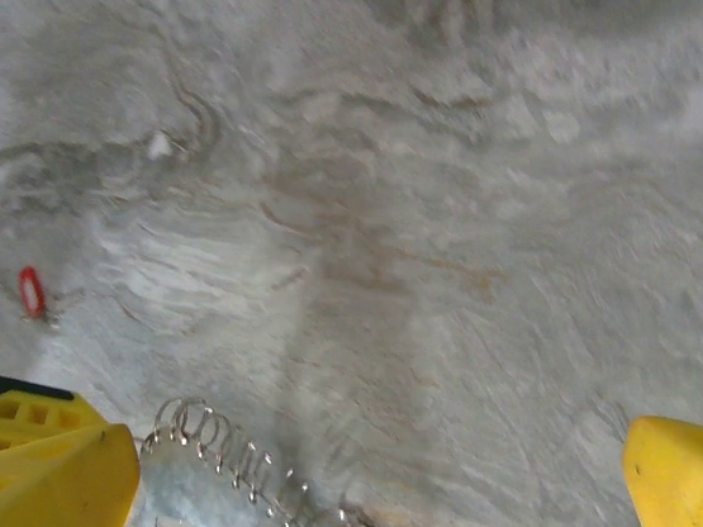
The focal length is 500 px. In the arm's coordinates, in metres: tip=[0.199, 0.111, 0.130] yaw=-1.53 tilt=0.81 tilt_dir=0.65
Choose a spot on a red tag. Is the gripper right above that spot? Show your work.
Red tag: at (32, 292)
Going straight down, the gripper lands at: (534, 395)
Offset right in the image ≈ -0.382 m
Offset up in the image ≈ 0.070 m
Image right, in the arm's axes = (cos(yaw), sin(yaw)) = (cos(-1.53), sin(-1.53)) = (0.041, -0.999)
Image up, in the arm's axes = (-sin(yaw), cos(yaw)) = (0.999, 0.041)
Move = offset right · image right + offset up · image up = -0.382 · (0.041, -0.999) + 0.070 · (0.999, 0.041) = (0.054, 0.384) m
Goal = tip + move = (0.199, 0.111) + (0.054, 0.384) = (0.253, 0.495) m
Length of the move = √(0.054² + 0.384²) = 0.388 m
Lined up (within 0.02 m)? 0.388 ≥ 0.02, so no
